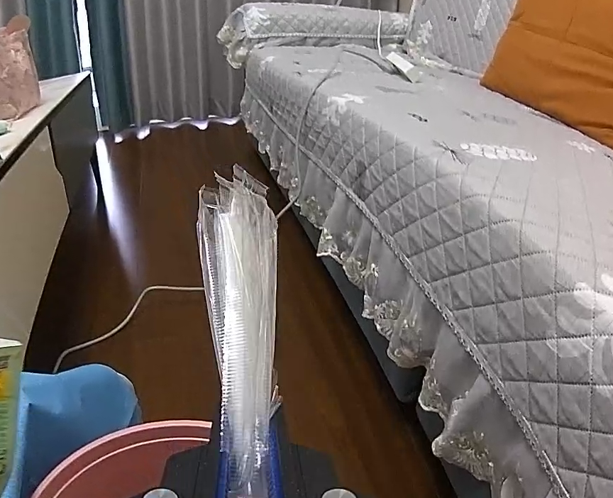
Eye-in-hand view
The distance from the camera to the point at (116, 25) exceeds that to the point at (508, 4) by 23.2 in.
The point at (137, 199) lies at roughly 51.0 in from the camera.
Given the point at (93, 35) and the point at (108, 401), the farther one from the lens is the point at (93, 35).
Along the camera's viewing axis, the point at (559, 134) is 28.1 in out.
From where the picture was taken, the point at (428, 125) is about 24.1 in away.
Measured point to point, the point at (108, 401) and the point at (137, 199) are 39.1 in apart.
